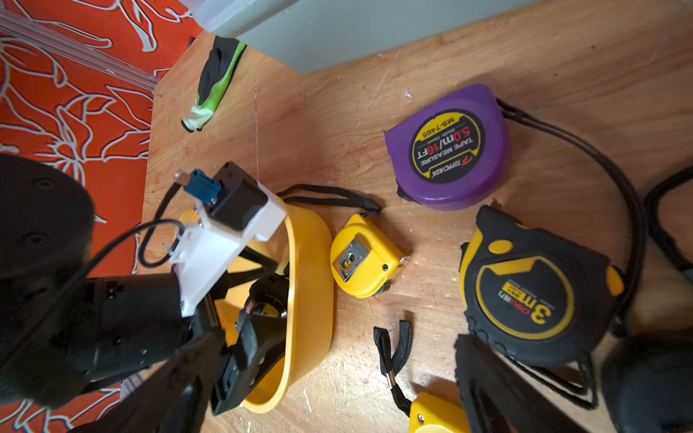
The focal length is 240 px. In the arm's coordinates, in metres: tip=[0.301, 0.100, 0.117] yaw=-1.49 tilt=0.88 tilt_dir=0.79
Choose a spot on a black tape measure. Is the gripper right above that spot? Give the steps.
Black tape measure: at (542, 287)
Going straight down, the gripper lands at: (431, 305)
Gap right in the image ≈ 0.065 m
Gap up in the image ≈ 0.021 m
Image right, in the arm's axes = (cos(yaw), sin(yaw)) = (cos(-1.49), sin(-1.49)) = (0.081, -0.997)
Image up, in the arm's axes = (-sin(yaw), cos(yaw)) = (0.997, 0.081)
Move = gap right × image right + gap up × image up = 0.065 × (0.081, -0.997) + 0.021 × (0.997, 0.081) = (0.026, -0.063) m
Goal = tip + move = (0.301, 0.100) + (0.026, -0.063) = (0.327, 0.037) m
Distance to move = √(0.026² + (-0.063)²) = 0.068 m
Lined up (within 0.02 m)? 0.068 ≥ 0.02, so no
